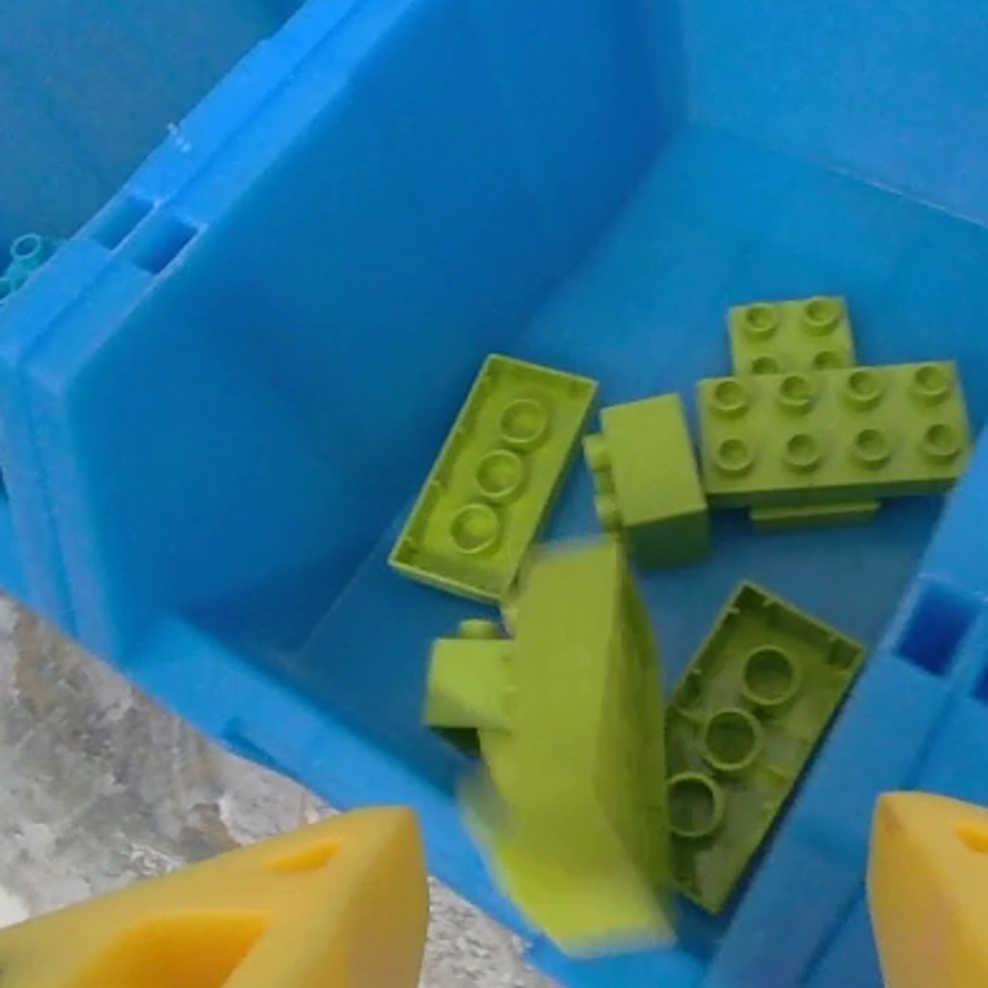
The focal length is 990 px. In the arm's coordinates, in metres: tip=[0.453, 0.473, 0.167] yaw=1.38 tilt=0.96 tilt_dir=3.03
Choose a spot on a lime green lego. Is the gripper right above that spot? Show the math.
Lime green lego: at (582, 739)
Where the gripper would land: (698, 925)
Error right in the picture ≈ -0.015 m
Error up in the picture ≈ 0.024 m
Picture right, in the arm's axes = (cos(yaw), sin(yaw)) = (cos(1.38), sin(1.38)) = (0.190, 0.982)
Picture up, in the arm's axes = (-sin(yaw), cos(yaw)) = (-0.982, 0.190)
Move = error right × picture right + error up × picture up = -0.015 × (0.190, 0.982) + 0.024 × (-0.982, 0.190) = (-0.026, -0.010) m
Goal = tip + move = (0.453, 0.473) + (-0.026, -0.010) = (0.427, 0.463) m
Distance to move = √((-0.026)² + (-0.010)²) = 0.028 m
Lined up (within 0.02 m)? 0.028 ≥ 0.02, so no
